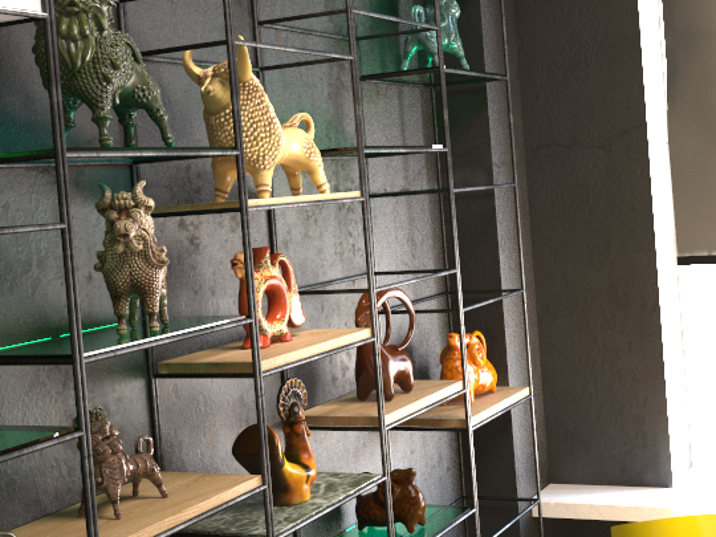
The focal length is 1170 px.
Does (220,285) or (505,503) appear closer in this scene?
(220,285)

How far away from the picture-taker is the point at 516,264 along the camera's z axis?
3880 mm

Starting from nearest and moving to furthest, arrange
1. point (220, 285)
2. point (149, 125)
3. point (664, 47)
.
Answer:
point (149, 125)
point (220, 285)
point (664, 47)

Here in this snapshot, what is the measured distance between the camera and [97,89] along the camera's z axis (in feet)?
6.91

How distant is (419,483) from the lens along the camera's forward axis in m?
3.60

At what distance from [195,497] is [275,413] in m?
0.67

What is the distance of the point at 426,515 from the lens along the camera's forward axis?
3.26m

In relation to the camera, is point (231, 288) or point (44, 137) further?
point (231, 288)

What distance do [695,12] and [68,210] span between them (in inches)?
95.5

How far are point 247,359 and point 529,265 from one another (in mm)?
1744

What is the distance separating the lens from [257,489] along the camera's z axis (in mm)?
2378

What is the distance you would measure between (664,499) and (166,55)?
2.17m

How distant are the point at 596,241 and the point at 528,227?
0.24 m

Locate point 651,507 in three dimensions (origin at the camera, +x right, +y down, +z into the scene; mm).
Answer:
(935, 760, 3702)

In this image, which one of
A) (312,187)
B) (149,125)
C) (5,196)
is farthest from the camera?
(312,187)

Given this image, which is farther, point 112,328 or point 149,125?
point 149,125

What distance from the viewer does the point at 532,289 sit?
4.00m

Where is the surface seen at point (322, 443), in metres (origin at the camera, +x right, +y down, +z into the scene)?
(-0.09, 0.46, 3.12)

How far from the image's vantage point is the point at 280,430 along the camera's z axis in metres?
2.95

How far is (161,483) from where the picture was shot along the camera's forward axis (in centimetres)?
229

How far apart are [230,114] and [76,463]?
76 centimetres

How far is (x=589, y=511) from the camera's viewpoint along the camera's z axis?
3805 millimetres

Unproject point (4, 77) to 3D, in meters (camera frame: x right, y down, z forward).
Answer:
(-0.64, -0.35, 2.20)
